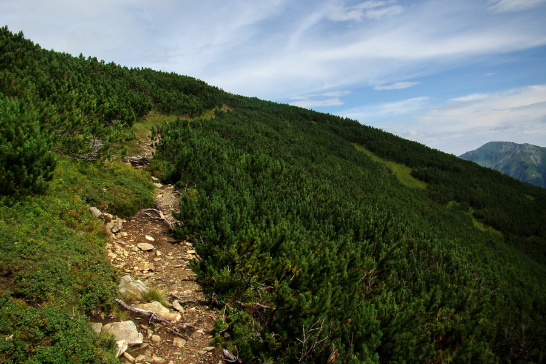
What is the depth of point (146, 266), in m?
5.26
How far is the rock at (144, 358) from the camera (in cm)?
330.6
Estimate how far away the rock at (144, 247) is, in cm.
584.0
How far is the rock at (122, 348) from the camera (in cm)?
322.5
